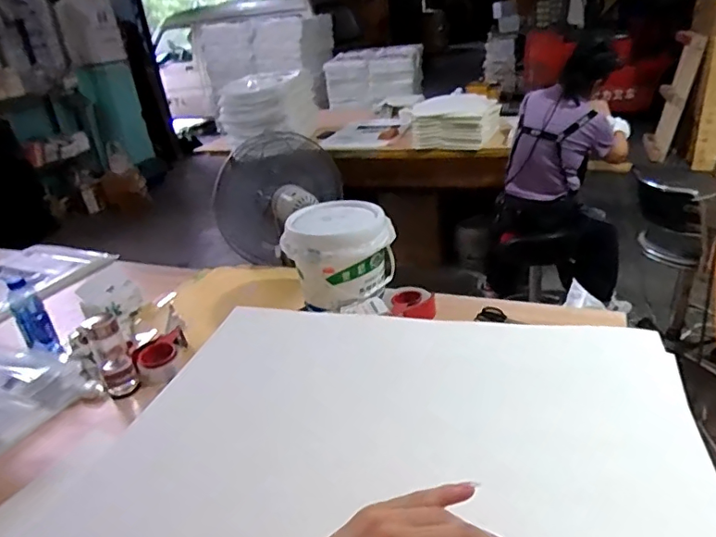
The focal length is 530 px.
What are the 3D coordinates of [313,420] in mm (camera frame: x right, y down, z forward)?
(-71, 245, 848)

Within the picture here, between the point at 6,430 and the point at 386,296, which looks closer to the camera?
the point at 6,430

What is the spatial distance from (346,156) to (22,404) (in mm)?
2106

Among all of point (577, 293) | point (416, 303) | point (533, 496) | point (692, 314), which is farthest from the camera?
point (692, 314)

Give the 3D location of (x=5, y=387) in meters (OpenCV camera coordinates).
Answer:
(-0.766, 0.260, 1.180)

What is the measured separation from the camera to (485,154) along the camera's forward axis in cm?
277.5

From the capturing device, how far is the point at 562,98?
2.076m

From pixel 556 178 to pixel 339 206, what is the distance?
1111 millimetres

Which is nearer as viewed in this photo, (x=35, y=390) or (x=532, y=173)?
(x=35, y=390)

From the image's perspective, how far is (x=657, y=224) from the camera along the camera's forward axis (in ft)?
6.468

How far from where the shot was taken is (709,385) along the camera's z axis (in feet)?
6.381

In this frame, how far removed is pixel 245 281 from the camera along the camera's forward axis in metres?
1.551

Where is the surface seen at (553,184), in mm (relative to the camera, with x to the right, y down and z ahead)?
(791, -337, 2114)

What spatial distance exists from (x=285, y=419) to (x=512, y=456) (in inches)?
13.81

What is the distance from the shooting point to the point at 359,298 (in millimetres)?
1344

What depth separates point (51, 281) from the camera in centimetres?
185.9

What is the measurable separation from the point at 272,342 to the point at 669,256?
1689mm

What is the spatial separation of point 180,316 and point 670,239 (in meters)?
1.696

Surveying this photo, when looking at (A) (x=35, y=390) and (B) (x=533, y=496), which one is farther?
(A) (x=35, y=390)

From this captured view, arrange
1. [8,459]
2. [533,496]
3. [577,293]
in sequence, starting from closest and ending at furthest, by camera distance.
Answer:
[533,496]
[8,459]
[577,293]

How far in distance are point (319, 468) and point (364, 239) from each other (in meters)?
0.554

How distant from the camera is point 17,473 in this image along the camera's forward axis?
1090 mm

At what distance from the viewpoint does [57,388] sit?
1.223m
